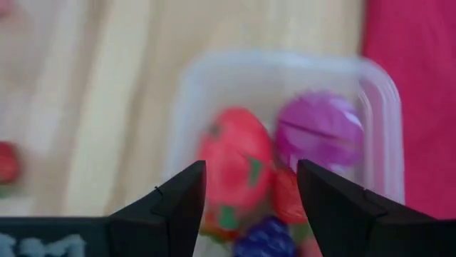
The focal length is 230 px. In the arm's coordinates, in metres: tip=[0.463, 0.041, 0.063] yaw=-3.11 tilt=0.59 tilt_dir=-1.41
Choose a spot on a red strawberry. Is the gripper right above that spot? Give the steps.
Red strawberry: pixel (8, 158)
Where the gripper would land: (251, 170)
Error right in the picture ≈ -0.185 m
Error up in the picture ≈ 0.011 m
Picture right, in the arm's axes = (cos(yaw), sin(yaw)) = (cos(-3.11), sin(-3.11)) = (-1.000, -0.032)
Picture up, in the arm's axes = (-sin(yaw), cos(yaw)) = (0.032, -1.000)
Move = error right · picture right + error up · picture up = -0.185 · (-1.000, -0.032) + 0.011 · (0.032, -1.000) = (0.185, -0.005) m
Goal = tip + move = (0.463, 0.041) + (0.185, -0.005) = (0.648, 0.036) m
Length of the move = √(0.185² + (-0.005)²) = 0.185 m
Lined up (within 0.02 m)? 0.185 ≥ 0.02, so no
